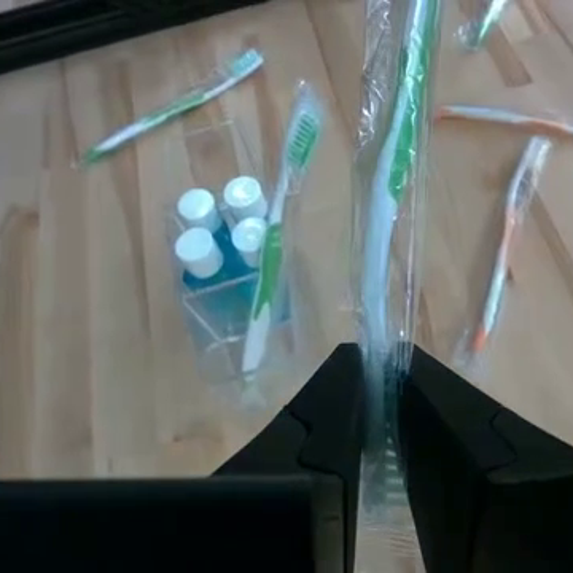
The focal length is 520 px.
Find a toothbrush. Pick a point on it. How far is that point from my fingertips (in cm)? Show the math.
Where the fingertips would meet: pixel (386, 372), depth ≈ 10.9 cm
Toothbrush: pixel (245, 64), depth ≈ 48.7 cm
Forward = object depth - fingertip depth = 48.7 - 10.9 = 37.8 cm
Right of the fingertips ≈ -9.5 cm
Down from the fingertips ≈ -22.5 cm
Distance = sqrt(forward^2 + right^2 + down^2) = sqrt(37.8^2 + (-9.5)^2 + (-22.5)^2) = 45.0 cm
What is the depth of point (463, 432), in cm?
7.1
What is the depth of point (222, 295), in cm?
31.1
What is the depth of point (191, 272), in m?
0.302
